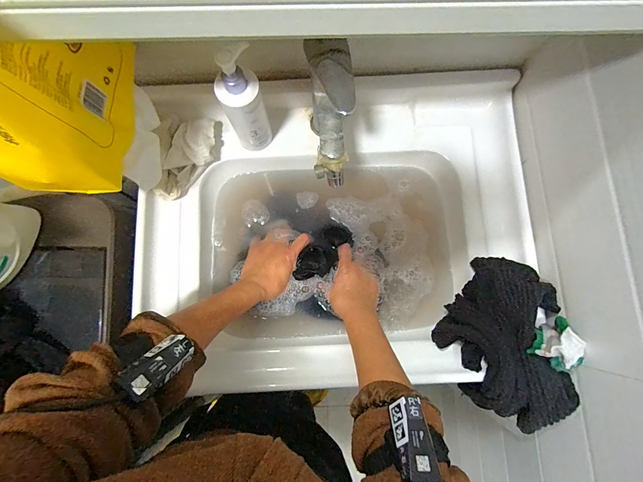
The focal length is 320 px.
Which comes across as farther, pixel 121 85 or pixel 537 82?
pixel 537 82

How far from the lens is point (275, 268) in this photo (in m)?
0.516

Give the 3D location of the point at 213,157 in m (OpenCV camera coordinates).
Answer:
(-0.179, -0.138, 0.524)

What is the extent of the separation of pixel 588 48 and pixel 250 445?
0.556 metres

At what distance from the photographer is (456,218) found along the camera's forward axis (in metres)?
0.547

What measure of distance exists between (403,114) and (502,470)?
25.92 inches

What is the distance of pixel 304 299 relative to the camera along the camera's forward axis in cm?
52.4

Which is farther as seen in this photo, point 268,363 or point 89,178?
point 268,363

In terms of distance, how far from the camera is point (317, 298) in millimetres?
525

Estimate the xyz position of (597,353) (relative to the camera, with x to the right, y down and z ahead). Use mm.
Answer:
(322, 131, 370)

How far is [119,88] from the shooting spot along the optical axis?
377 millimetres

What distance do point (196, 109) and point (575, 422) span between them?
693 millimetres

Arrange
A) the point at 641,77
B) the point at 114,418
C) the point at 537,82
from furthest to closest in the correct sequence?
the point at 537,82 → the point at 641,77 → the point at 114,418

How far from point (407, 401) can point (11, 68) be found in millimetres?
446

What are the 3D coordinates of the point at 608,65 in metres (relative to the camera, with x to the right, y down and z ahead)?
(0.313, -0.192, 0.346)

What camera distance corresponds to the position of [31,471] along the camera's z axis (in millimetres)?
217

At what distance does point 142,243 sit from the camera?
0.478m

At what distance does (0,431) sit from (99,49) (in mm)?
368

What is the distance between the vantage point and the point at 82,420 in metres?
0.249

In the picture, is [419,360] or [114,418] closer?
[114,418]

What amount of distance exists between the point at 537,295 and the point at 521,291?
0.061 feet

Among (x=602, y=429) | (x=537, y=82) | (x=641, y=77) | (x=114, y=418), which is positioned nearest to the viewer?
(x=114, y=418)

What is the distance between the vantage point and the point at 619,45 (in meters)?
0.332
